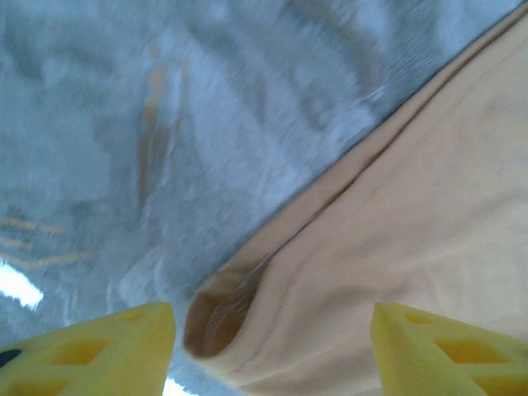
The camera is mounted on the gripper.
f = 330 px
Q1. Is the cloth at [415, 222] inside 22 cm of the manipulator's finger tips? (Y/N)
A1. Y

